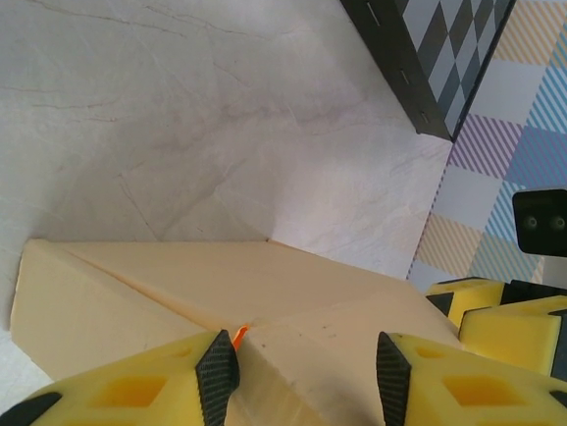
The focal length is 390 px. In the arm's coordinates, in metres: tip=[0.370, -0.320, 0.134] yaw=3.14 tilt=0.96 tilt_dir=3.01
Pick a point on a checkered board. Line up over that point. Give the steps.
Checkered board: pixel (453, 9)
Going straight down, the gripper lands at: (274, 334)
Gap right in the picture ≈ 0.281 m
Gap up in the picture ≈ 0.051 m
Picture right, in the arm's axes = (cos(yaw), sin(yaw)) = (cos(3.14), sin(3.14)) = (-1.000, 0.002)
Picture up, in the arm's axes = (-sin(yaw), cos(yaw)) = (-0.002, -1.000)
Move = gap right × picture right + gap up × picture up = 0.281 × (-1.000, 0.002) + 0.051 × (-0.002, -1.000) = (-0.281, -0.050) m
New position = tip + move = (0.370, -0.320) + (-0.281, -0.050) = (0.089, -0.370) m
Length of the move = √((-0.281)² + (-0.050)²) = 0.285 m
Already lined up (within 0.02 m)? 0.285 ≥ 0.02, so no
